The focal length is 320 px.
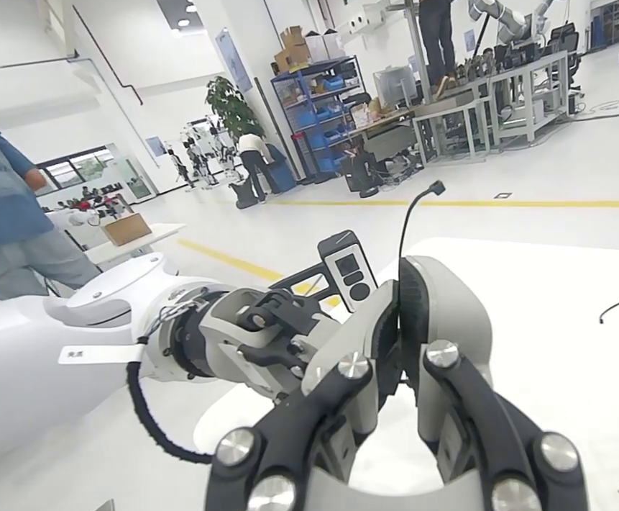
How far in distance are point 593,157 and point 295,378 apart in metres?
3.417

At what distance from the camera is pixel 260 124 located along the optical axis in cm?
539.2

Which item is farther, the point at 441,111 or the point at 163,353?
the point at 441,111

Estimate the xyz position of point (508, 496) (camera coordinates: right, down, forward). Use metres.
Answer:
(0.034, 0.042, 0.046)

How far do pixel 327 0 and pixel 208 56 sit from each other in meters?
2.419

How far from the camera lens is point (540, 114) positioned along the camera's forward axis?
323.0cm

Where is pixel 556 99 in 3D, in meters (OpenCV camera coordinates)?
(2.973, -1.915, 3.343)

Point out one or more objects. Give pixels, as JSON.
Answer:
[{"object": "black zip tie", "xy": [404, 231]}]

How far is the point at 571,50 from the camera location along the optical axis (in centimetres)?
327.5

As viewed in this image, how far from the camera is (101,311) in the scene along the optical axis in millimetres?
278

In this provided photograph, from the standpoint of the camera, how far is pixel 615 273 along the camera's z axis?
1.222 feet

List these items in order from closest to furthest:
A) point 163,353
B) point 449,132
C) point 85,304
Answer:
1. point 163,353
2. point 85,304
3. point 449,132

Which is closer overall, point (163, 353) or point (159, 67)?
point (163, 353)

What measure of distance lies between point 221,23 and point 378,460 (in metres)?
5.572

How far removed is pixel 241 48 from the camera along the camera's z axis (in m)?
4.742

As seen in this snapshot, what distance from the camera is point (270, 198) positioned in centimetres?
549.0

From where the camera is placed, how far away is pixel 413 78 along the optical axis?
3916mm

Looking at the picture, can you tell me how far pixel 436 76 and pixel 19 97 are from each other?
20.783 feet
